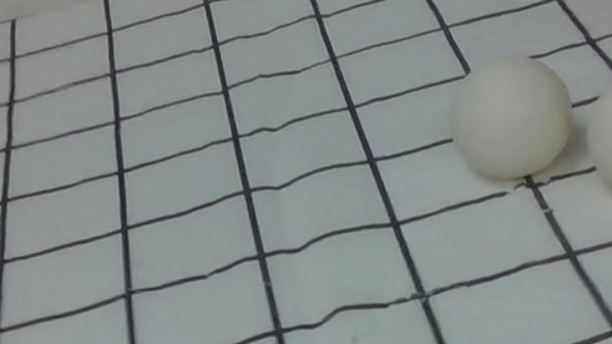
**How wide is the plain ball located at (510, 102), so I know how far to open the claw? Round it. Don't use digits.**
four centimetres

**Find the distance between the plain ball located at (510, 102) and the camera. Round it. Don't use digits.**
thirty-seven centimetres

